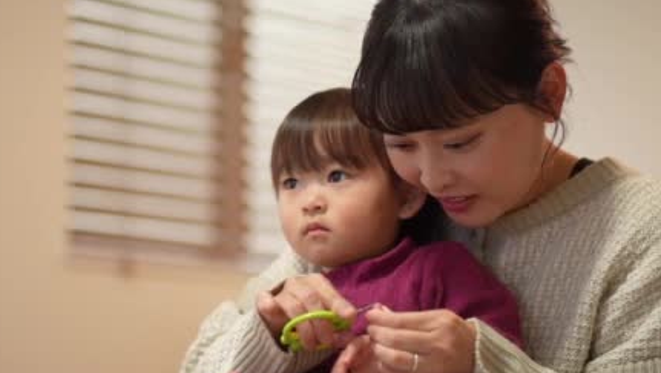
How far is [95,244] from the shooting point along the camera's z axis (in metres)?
2.26

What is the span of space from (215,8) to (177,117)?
28 cm

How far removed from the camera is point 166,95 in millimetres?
2459

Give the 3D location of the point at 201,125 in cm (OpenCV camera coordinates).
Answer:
(-29, -14, 252)

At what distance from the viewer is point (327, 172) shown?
4.92ft

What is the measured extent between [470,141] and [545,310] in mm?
256

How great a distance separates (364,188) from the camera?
1.47 metres

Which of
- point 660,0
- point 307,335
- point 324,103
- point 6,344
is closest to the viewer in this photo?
point 307,335

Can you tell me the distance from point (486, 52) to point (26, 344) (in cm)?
122

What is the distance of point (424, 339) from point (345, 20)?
183cm

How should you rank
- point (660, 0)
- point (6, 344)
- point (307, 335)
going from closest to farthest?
point (307, 335)
point (6, 344)
point (660, 0)

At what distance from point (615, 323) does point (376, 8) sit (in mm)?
471

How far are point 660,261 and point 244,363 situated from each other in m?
0.50

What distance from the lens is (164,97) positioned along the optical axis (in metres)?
2.46

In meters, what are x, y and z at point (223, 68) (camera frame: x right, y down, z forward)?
(-0.25, -0.27, 2.58)

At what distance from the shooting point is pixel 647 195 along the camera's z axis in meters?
1.39

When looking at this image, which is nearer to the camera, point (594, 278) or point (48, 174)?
point (594, 278)

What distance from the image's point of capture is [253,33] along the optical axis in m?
2.63

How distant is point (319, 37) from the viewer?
279 centimetres

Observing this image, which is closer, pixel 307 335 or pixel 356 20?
pixel 307 335

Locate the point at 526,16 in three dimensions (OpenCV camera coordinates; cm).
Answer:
(23, -20, 131)

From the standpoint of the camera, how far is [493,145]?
129 centimetres

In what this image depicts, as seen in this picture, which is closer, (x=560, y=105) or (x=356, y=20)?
(x=560, y=105)
